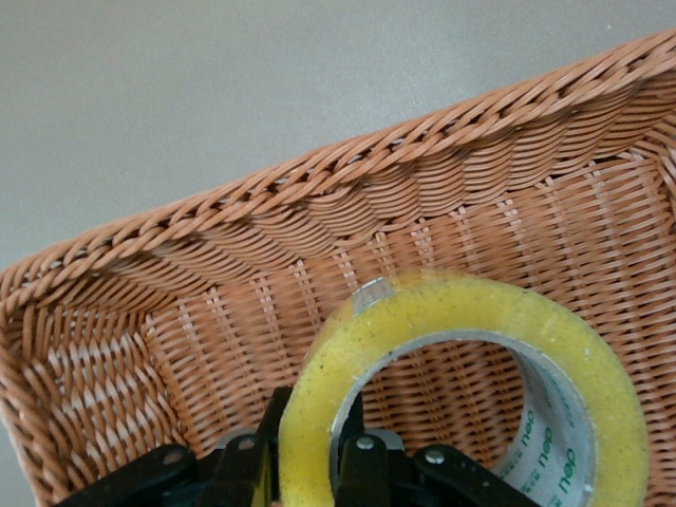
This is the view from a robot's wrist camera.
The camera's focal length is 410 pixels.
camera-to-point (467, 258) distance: 20cm.
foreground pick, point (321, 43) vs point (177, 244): Point (177, 244).
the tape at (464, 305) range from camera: 12cm.
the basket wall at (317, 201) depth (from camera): 16cm.
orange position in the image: Not in this picture.
